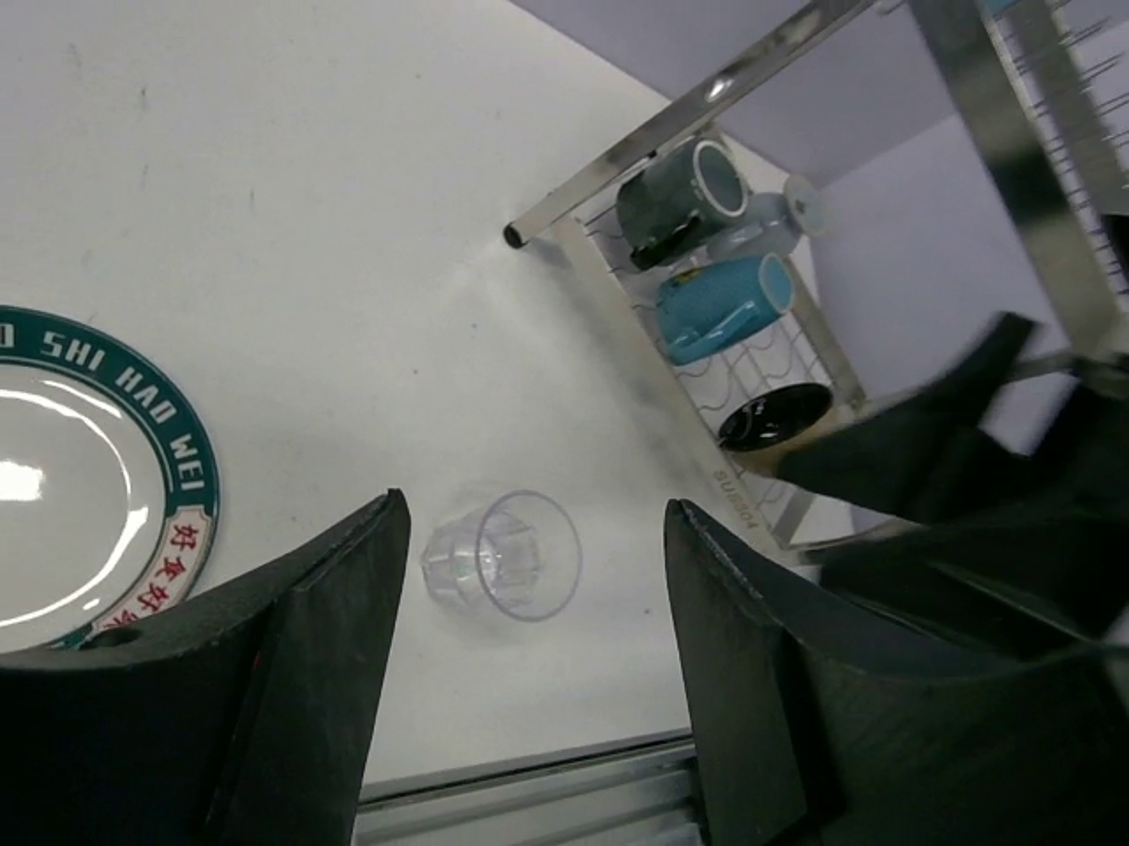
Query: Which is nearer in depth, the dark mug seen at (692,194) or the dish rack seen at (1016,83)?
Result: the dish rack
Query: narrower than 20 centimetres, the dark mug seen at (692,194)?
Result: yep
